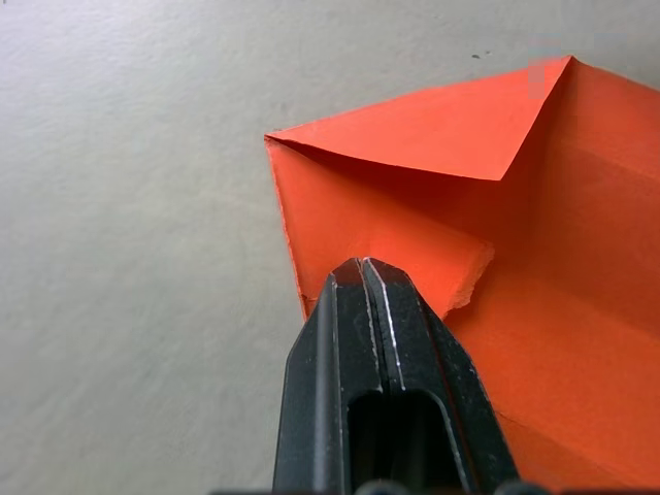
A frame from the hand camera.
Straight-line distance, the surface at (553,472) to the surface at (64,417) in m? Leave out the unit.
0.102
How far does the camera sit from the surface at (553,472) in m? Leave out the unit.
0.080
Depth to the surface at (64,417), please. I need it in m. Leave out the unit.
0.086
